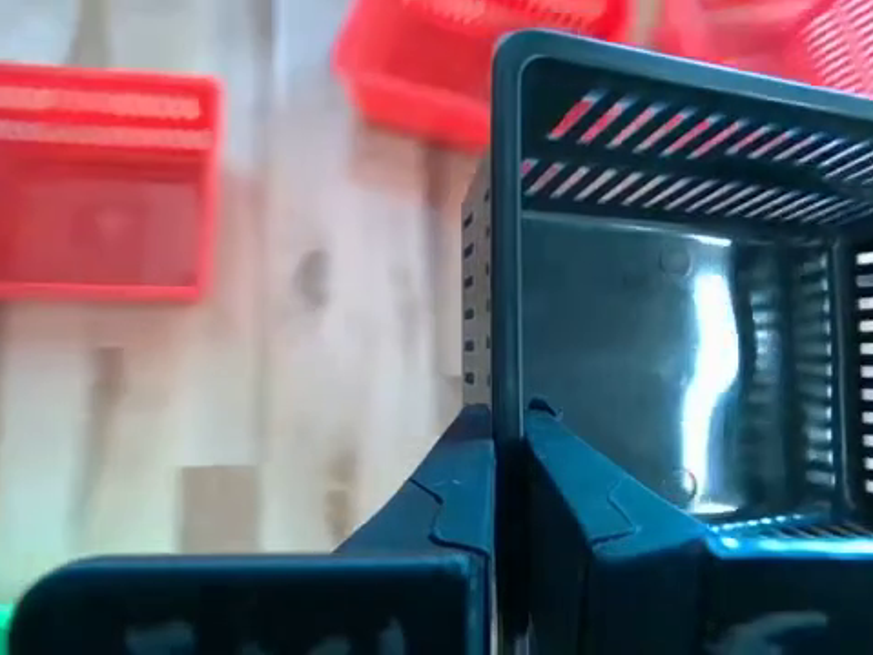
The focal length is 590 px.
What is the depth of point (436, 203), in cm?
35.9
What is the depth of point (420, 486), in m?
0.072
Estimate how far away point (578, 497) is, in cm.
6.9
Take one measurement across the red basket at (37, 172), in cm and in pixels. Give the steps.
Actual size ~ 11.4 cm
Opposite edges: (27, 296), (43, 67)
Size in pixels = sqrt((43 - 27)**2 + (296 - 67)**2) = 230 px
